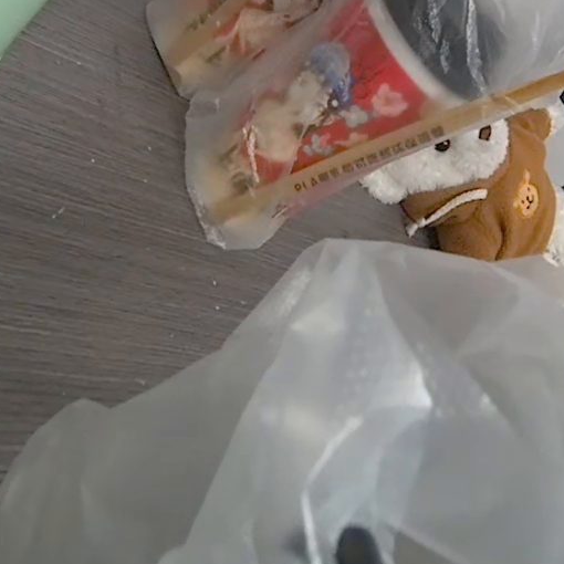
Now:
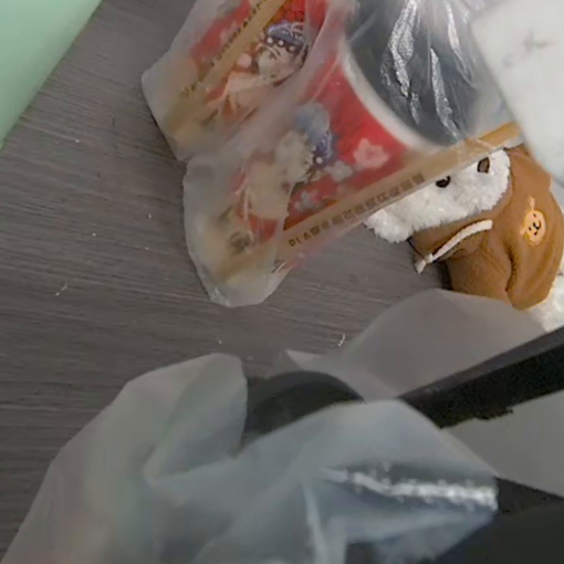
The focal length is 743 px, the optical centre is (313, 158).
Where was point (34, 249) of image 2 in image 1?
[31, 168]
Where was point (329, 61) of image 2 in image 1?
[355, 0]
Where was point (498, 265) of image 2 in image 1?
[489, 235]
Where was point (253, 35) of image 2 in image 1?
out of view
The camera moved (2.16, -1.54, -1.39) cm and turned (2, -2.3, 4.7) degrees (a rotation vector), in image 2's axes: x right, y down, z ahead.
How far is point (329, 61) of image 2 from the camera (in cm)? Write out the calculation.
Same point in image 1: (355, 0)
Lens distortion: small, but non-square pixels can throw off triangulation
Depth ≈ 37.3 cm
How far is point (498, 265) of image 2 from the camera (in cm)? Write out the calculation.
Same point in image 1: (489, 235)
Lens distortion: small, but non-square pixels can throw off triangulation
Depth ≈ 60.5 cm
